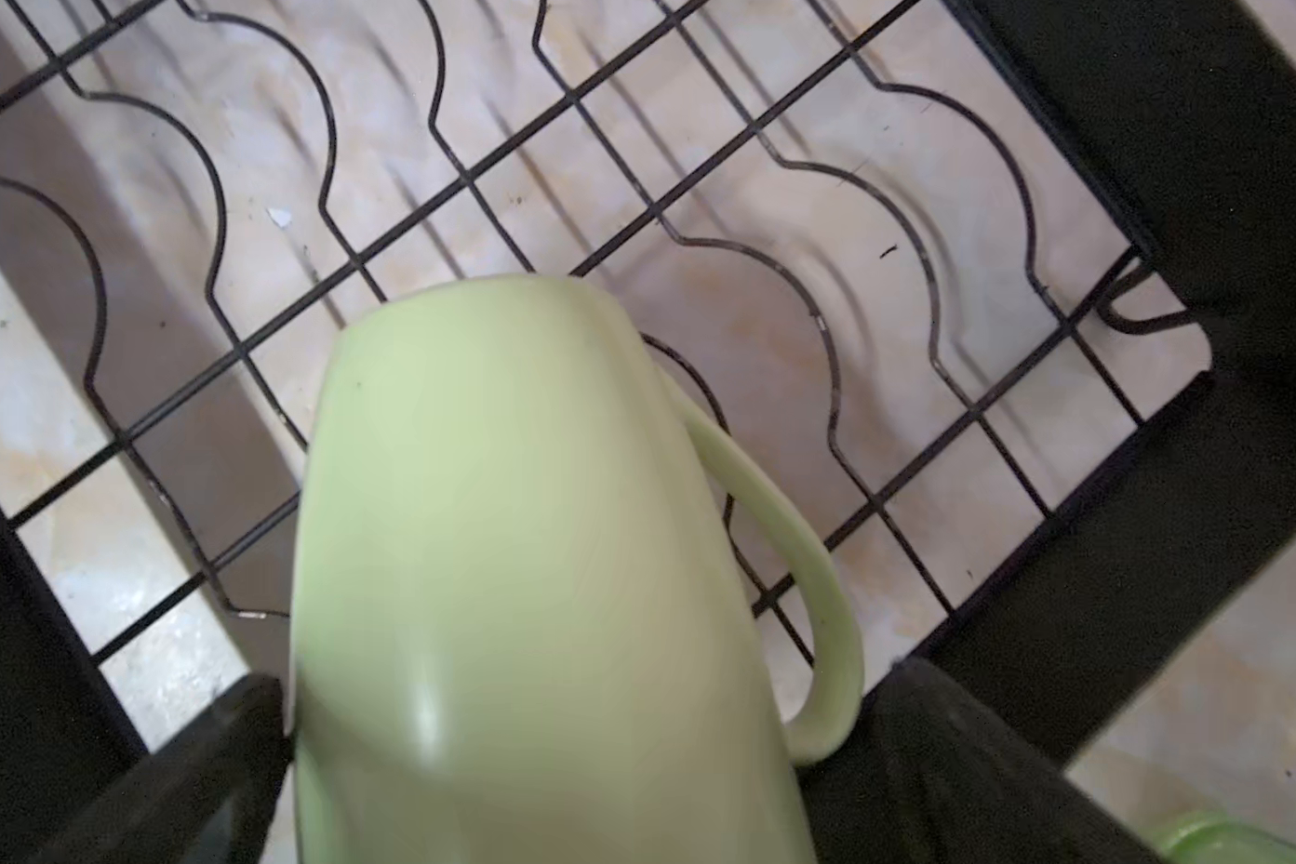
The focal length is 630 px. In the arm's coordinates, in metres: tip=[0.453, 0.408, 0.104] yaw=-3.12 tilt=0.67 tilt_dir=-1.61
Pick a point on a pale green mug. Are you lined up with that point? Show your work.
Pale green mug: at (488, 465)
Spot straight below the gripper: (582, 726)
Offset right in the picture ≈ -0.014 m
Offset up in the picture ≈ 0.036 m
Picture right, in the arm's axes = (cos(yaw), sin(yaw)) = (cos(-3.12), sin(-3.12)) = (-1.000, -0.022)
Picture up, in the arm's axes = (-sin(yaw), cos(yaw)) = (0.022, -1.000)
Move = offset right × picture right + offset up × picture up = -0.014 × (-1.000, -0.022) + 0.036 × (0.022, -1.000) = (0.015, -0.036) m
Goal = tip + move = (0.453, 0.408) + (0.015, -0.036) = (0.468, 0.372) m
Length of the move = √(0.015² + (-0.036)²) = 0.039 m
Lined up (within 0.02 m)? 0.039 ≥ 0.02, so no
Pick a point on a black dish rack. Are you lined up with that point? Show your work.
Black dish rack: at (1282, 272)
Spot straight below the gripper: (582, 726)
Offset right in the picture ≈ 0.173 m
Offset up in the picture ≈ 0.085 m
Picture right, in the arm's axes = (cos(yaw), sin(yaw)) = (cos(-3.12), sin(-3.12)) = (-1.000, -0.022)
Picture up, in the arm's axes = (-sin(yaw), cos(yaw)) = (0.022, -1.000)
Move = offset right × picture right + offset up × picture up = 0.173 × (-1.000, -0.022) + 0.085 × (0.022, -1.000) = (-0.171, -0.089) m
Goal = tip + move = (0.453, 0.408) + (-0.171, -0.089) = (0.282, 0.319) m
Length of the move = √((-0.171)² + (-0.089)²) = 0.193 m
Lined up (within 0.02 m)? 0.193 ≥ 0.02, so no
